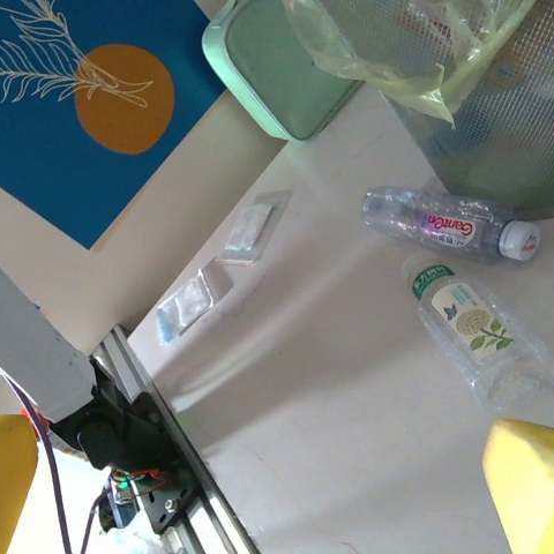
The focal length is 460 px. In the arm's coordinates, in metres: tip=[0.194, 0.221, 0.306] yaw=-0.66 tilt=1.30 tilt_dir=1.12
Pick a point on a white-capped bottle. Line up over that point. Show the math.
White-capped bottle: at (506, 364)
Going straight down, the gripper lands: below the image
Gap right in the image ≈ 0.033 m
Gap up in the image ≈ 0.129 m
Image right, in the arm's axes = (cos(yaw), sin(yaw)) = (cos(-0.66), sin(-0.66)) = (0.790, -0.613)
Image up, in the arm's axes = (-sin(yaw), cos(yaw)) = (0.613, 0.790)
Move = gap right * image right + gap up * image up = 0.033 * (0.790, -0.613) + 0.129 * (0.613, 0.790) = (0.105, 0.082) m
Goal = tip + move = (0.194, 0.221) + (0.105, 0.082) = (0.299, 0.303) m
Distance to move = sqrt(0.105^2 + 0.082^2) = 0.133 m
Lined up before moving (within 0.02 m)? 0.133 >= 0.02, so no
